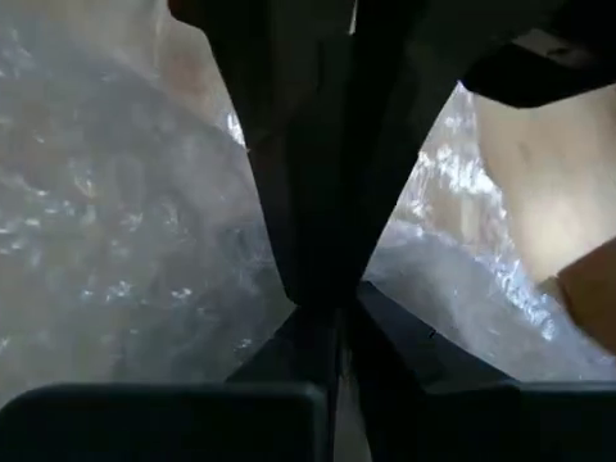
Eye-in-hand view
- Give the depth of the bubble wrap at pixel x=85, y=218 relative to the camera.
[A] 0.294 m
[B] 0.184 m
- [B]
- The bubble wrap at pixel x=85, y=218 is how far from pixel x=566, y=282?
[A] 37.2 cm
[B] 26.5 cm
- [B]
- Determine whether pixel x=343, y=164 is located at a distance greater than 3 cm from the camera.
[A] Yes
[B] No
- [A]
